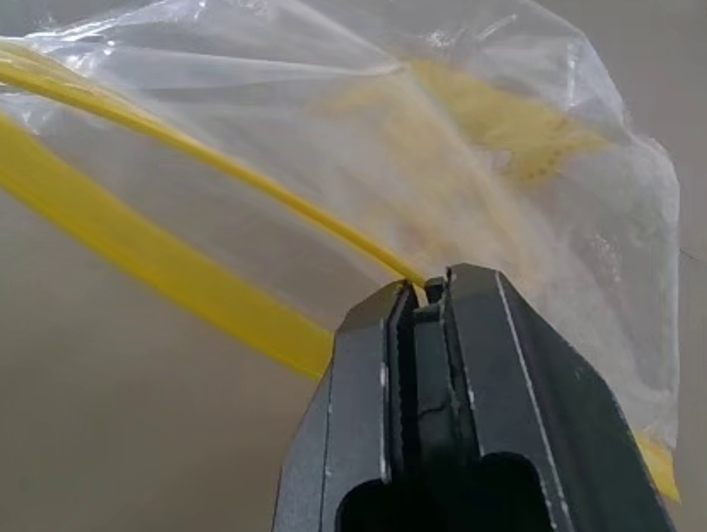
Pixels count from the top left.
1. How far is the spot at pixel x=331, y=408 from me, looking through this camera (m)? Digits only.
0.071
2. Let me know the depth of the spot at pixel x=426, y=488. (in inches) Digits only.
2.6
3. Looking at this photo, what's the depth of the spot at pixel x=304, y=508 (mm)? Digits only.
64
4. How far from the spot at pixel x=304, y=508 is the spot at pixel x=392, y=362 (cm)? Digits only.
1.8
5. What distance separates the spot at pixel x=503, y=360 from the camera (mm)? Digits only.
68
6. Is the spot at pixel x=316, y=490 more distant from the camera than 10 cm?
No.
